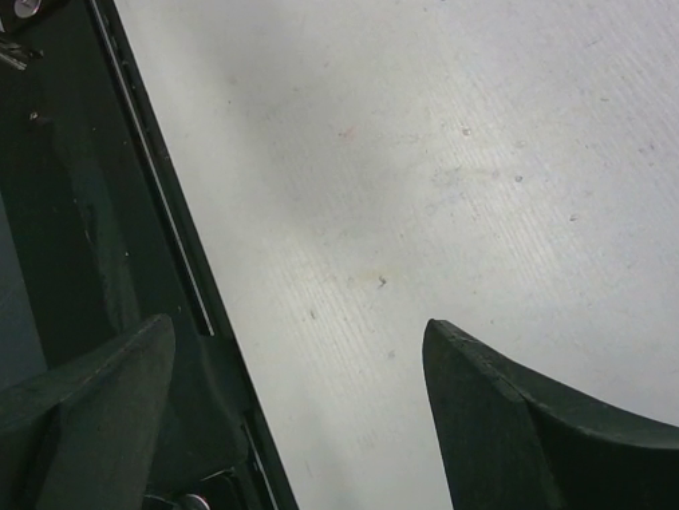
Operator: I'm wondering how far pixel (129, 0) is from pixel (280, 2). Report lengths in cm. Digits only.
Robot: 13.9
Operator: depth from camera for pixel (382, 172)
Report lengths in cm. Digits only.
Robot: 34.3
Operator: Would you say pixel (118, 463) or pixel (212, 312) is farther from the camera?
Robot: pixel (212, 312)
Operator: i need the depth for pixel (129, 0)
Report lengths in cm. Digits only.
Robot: 42.5
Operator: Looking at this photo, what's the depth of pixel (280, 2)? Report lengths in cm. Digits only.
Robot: 38.4
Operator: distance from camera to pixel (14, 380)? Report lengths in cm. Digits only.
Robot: 40.0
